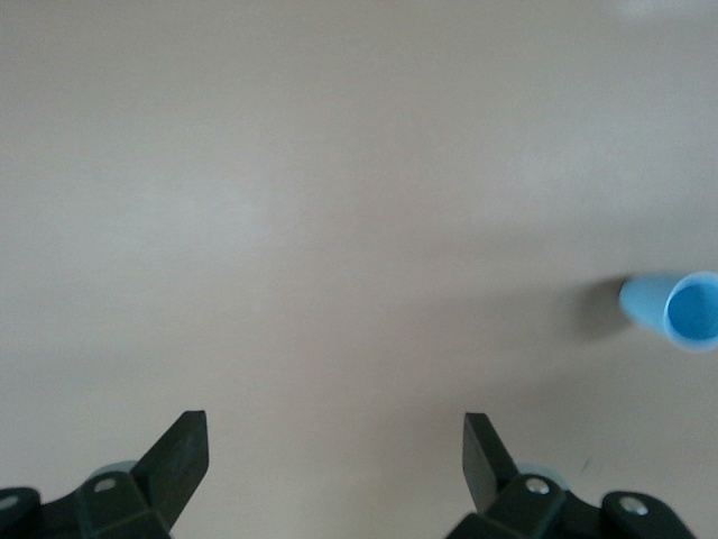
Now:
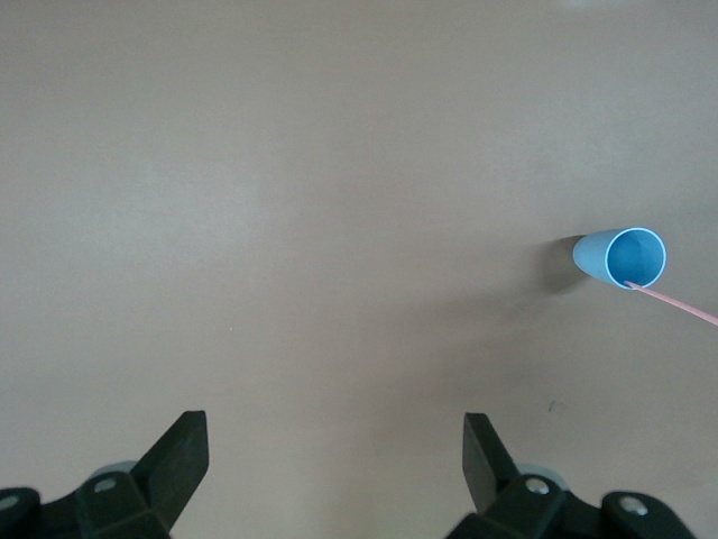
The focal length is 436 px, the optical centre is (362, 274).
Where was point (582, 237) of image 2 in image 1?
[633, 277]
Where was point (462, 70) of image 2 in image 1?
[504, 83]
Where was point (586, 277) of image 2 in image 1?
[633, 322]
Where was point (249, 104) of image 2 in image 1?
[262, 114]
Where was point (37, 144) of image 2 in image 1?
[27, 150]
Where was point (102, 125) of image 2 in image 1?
[99, 131]
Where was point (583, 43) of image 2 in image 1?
[645, 56]
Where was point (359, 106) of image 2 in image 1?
[385, 120]
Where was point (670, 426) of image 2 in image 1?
out of view
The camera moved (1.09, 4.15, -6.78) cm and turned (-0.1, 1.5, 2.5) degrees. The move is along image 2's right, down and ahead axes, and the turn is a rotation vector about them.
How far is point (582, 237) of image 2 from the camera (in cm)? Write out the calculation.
Match in image 1: (633, 277)
Lens distortion: small
Corrected for the turn = (633, 277) rotated by (0.1, -1.5, -2.5) degrees = (617, 265)
Parallax in x = 617 - 582 = 35 px
Pixels from centre = 617 - 362 = 255 px
Depth = (focal length · move right - pixels from centre · move ahead) / parallax = (436 · 1.09 - 255 · (-6.78)) / 35 = (475.24 - (-1728.9)) / 35 = 2204.14 / 35 = 63.0 cm
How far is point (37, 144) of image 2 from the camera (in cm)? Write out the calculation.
Match in image 1: (27, 150)
Lens distortion: small
Corrected for the turn = (27, 150) rotated by (0.1, -1.5, -2.5) degrees = (3, 162)
Parallax in x = 3 - 37 = -34 px
Pixels from centre = 3 - 362 = -359 px
Depth = (focal length · move right - pixels from centre · move ahead) / parallax = (436 · 1.09 - (-359) · (-6.78)) / (-34) = (475.24 - 2434.02) / (-34) = -1958.78 / (-34) = 57.6 cm
